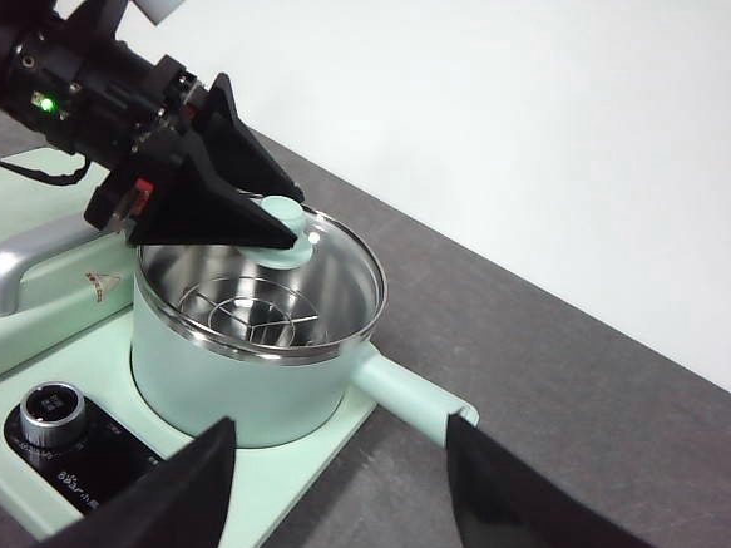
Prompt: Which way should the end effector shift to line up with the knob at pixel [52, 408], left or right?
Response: left

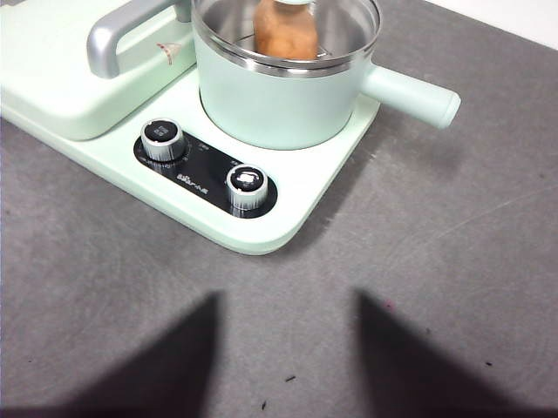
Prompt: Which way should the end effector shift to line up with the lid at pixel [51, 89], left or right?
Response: left

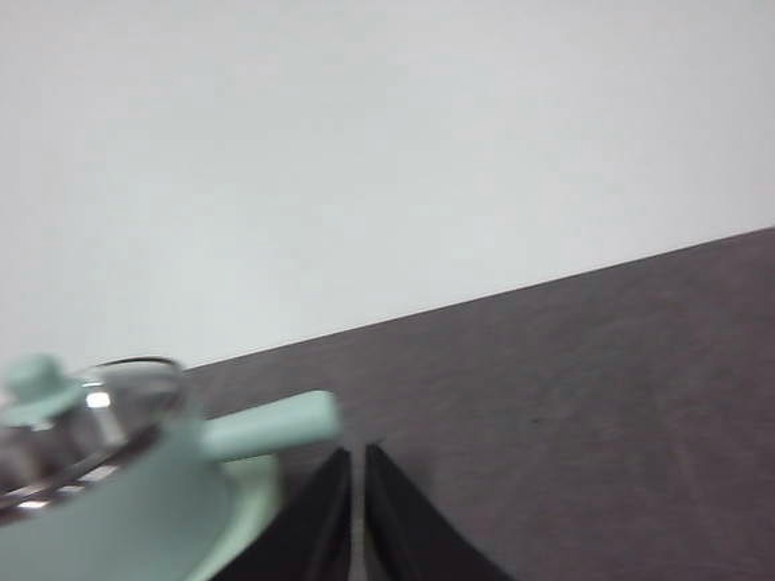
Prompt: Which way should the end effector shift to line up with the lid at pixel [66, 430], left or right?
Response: left

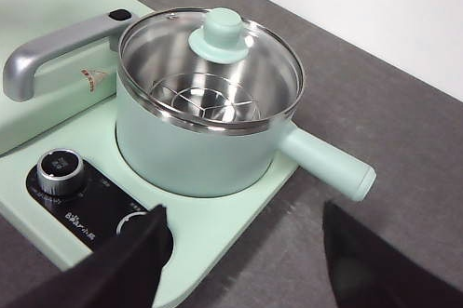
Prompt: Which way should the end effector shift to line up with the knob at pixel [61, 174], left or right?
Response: left

